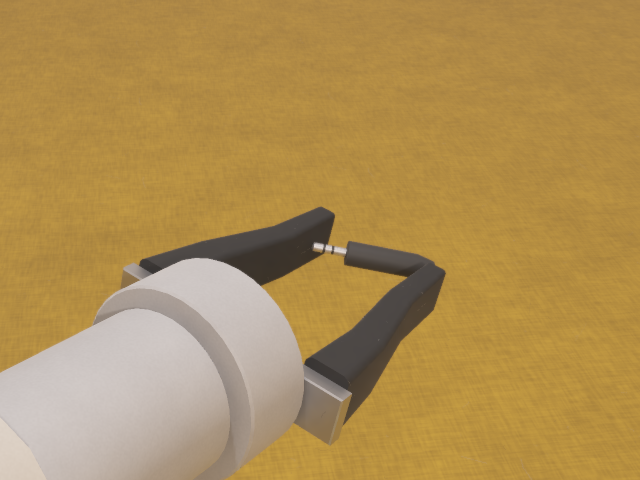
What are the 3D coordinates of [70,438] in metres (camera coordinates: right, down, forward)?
(-0.060, 0.048, 0.242)

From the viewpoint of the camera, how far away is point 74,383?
0.834ft

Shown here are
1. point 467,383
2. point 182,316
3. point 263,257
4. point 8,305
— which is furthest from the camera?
point 8,305

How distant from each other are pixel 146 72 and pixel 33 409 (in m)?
1.036

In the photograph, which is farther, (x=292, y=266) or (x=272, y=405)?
(x=292, y=266)

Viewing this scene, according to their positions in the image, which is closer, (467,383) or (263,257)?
(263,257)

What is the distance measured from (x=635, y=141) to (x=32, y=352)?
27.30 inches

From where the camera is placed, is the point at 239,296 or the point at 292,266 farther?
the point at 292,266

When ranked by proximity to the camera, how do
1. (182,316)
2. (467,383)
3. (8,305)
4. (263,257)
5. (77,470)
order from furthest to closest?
(8,305)
(467,383)
(263,257)
(182,316)
(77,470)

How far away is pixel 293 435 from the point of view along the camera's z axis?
634 mm

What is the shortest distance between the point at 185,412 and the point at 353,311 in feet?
1.639

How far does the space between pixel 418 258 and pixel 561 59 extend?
3.338ft

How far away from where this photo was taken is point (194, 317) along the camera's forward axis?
286 mm

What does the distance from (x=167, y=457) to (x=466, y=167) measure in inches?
30.87

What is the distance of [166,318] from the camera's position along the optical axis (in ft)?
0.942

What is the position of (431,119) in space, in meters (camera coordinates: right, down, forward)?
(0.125, -0.135, 1.130)

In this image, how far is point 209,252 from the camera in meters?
0.353

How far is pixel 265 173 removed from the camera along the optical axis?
3.232 ft

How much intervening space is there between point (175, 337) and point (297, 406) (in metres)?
0.049

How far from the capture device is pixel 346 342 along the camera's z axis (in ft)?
1.060

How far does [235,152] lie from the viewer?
102.8 cm

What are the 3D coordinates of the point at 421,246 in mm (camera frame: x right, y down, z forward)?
(87, 6, 863)

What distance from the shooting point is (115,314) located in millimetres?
298
